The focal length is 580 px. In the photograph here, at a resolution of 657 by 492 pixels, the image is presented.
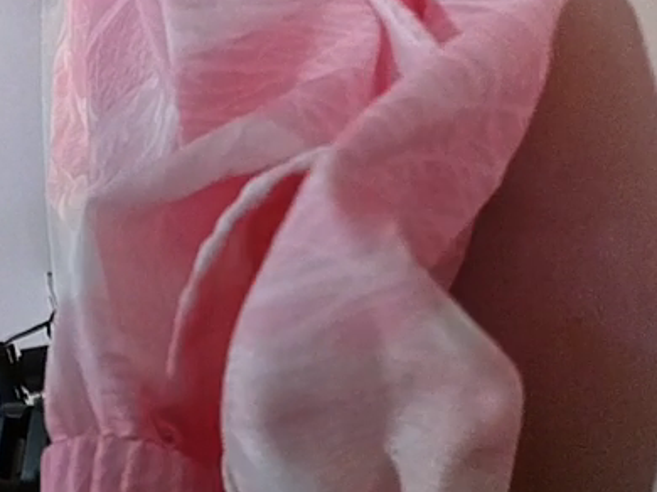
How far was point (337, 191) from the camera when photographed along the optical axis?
6.8 centimetres

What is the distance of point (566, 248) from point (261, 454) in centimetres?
5.4

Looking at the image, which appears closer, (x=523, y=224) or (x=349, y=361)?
(x=349, y=361)

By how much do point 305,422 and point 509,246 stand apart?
4.8 centimetres

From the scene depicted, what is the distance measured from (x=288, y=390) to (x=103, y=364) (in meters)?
0.031

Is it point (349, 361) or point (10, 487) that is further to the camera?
point (10, 487)

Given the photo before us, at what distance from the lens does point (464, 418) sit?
2.47 inches

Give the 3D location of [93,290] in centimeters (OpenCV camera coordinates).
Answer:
(-3.5, 0.6, 8.1)

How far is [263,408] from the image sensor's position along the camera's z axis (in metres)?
0.064

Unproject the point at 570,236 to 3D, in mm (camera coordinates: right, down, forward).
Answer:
(37, -2, 83)

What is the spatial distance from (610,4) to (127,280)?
3.23 inches

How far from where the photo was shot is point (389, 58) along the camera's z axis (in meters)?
0.095

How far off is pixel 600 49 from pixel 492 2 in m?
0.017

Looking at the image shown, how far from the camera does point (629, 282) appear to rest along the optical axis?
0.245ft

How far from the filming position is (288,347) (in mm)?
66

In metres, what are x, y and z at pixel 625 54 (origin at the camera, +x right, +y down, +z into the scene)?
(0.042, -0.027, 0.071)

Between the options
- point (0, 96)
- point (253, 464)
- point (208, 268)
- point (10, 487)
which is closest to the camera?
point (253, 464)

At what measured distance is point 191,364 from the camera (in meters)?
0.081

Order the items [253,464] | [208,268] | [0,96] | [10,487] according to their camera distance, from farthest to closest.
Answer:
[0,96] → [10,487] → [208,268] → [253,464]

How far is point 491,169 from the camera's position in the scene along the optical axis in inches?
2.98

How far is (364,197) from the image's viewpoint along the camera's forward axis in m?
0.069

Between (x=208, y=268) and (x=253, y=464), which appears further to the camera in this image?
(x=208, y=268)

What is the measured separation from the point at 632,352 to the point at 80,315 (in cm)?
8.2
